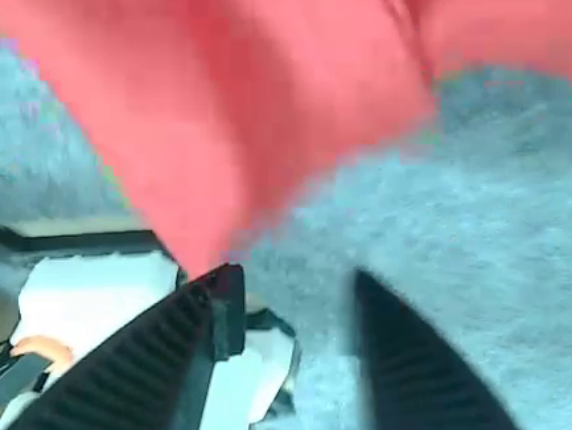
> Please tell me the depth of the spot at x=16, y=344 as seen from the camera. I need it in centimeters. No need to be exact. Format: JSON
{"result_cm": 24}
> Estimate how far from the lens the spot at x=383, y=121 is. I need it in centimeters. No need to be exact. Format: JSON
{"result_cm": 15}
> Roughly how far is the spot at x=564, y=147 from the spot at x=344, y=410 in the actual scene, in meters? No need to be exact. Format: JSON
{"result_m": 0.17}
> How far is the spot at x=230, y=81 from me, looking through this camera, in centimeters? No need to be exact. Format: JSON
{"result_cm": 14}
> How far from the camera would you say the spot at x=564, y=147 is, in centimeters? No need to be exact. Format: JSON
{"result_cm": 14}
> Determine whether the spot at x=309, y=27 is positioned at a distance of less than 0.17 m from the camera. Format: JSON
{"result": true}
